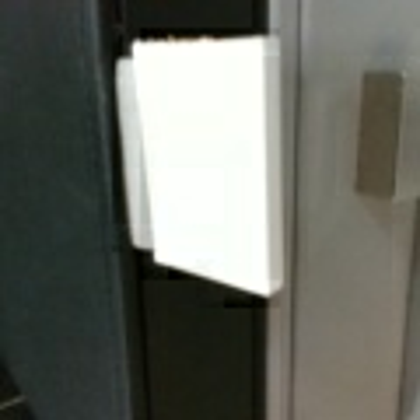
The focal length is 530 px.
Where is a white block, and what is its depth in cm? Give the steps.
Pixel: (204, 103)
Edge pixels: (206, 40), (211, 278)
Size in pixels = √((211 − 206)² + (278 − 40)²) = 238 px
Real size ≈ 4.3 cm
Depth = focal length × real size / size in pixels = 530 × 4.3 / 238 = 9.6 cm
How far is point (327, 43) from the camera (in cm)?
14.3
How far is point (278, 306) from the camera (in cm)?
15.5
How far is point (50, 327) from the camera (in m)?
0.17
